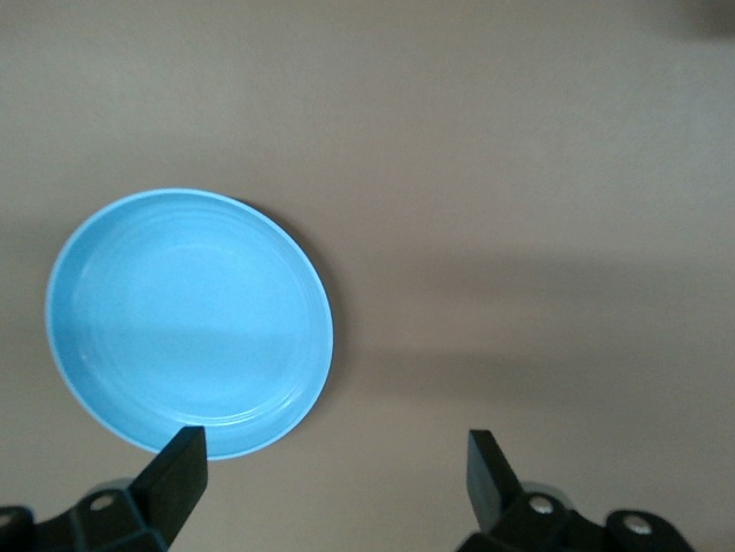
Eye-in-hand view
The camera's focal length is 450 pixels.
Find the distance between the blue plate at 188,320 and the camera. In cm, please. ~32.7 cm.
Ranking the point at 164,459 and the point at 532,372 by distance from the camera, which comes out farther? The point at 532,372.
